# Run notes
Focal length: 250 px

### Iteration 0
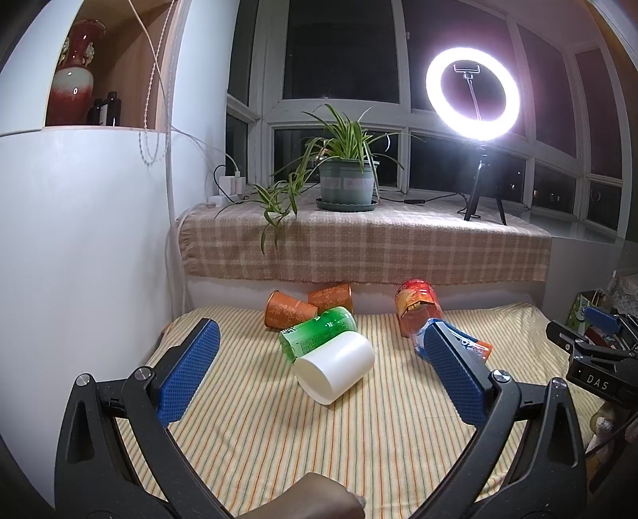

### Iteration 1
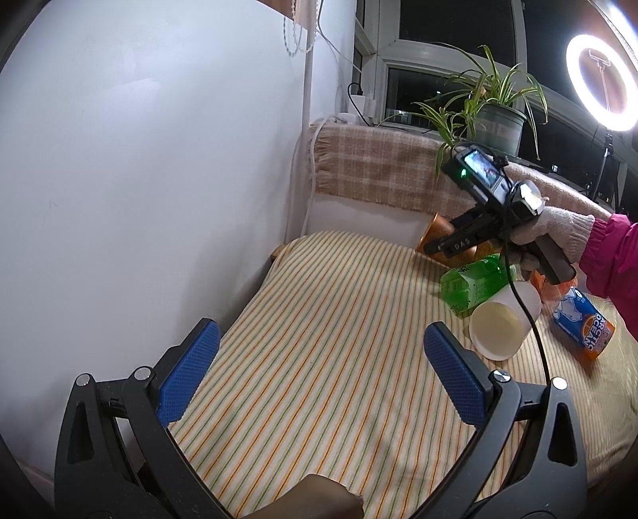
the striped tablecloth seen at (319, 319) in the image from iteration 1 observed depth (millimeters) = 271
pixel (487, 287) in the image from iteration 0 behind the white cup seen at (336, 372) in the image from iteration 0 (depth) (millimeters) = 216
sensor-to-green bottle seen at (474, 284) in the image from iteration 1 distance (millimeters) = 254
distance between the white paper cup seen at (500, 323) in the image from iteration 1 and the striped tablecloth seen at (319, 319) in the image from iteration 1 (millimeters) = 204
